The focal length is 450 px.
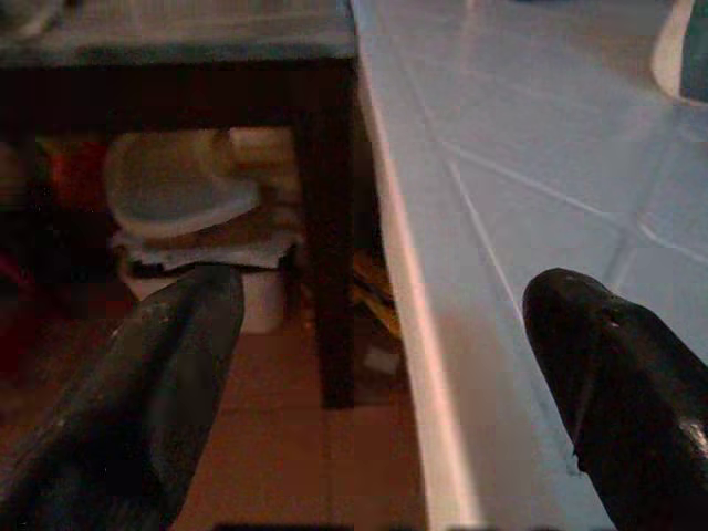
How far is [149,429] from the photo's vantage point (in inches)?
2.38

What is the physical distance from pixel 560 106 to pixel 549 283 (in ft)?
0.725

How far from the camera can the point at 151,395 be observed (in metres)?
0.061

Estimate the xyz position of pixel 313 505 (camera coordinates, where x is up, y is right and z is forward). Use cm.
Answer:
(-39.6, -7.5, 75.2)

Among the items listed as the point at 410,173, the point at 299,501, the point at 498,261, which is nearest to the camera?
the point at 498,261

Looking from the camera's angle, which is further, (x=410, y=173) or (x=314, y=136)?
(x=314, y=136)

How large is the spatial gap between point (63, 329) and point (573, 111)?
1.086 metres

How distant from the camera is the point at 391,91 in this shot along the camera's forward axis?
28.4 cm

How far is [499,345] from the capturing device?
0.144m

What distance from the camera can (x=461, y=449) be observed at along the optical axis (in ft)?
0.388

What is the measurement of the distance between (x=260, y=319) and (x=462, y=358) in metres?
0.834

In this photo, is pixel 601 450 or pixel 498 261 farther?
pixel 498 261

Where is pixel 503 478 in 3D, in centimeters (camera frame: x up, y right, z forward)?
(-5.2, 3.6, 11.1)

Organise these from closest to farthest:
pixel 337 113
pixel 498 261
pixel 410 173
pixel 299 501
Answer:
pixel 498 261
pixel 410 173
pixel 337 113
pixel 299 501

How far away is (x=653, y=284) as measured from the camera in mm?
168

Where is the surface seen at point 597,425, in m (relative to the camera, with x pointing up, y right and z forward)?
(-0.026, 0.039, 0.073)

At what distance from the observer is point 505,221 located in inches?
7.50

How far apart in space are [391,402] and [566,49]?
68.5 cm

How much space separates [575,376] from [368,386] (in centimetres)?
83.4

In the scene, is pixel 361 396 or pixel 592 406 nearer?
pixel 592 406

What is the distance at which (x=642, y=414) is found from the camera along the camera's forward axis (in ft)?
0.208

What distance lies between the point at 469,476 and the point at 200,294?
0.263ft

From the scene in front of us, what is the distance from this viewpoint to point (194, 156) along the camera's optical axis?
89.1 centimetres
